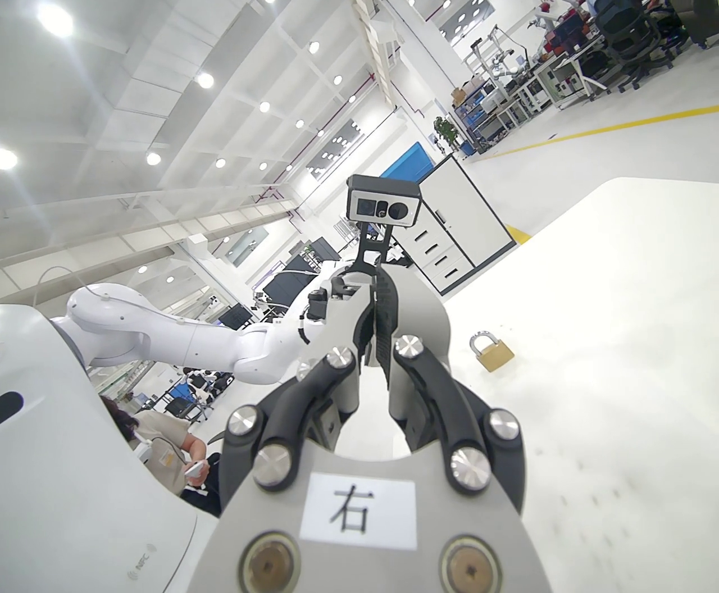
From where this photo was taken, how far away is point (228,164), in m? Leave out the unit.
5.25
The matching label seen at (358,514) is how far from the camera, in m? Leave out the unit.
0.05
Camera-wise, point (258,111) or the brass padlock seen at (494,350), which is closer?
brass padlock seen at (494,350)
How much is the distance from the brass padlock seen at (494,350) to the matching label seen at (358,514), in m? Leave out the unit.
0.39
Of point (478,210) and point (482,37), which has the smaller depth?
point (478,210)
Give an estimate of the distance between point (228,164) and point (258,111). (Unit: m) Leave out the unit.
1.20
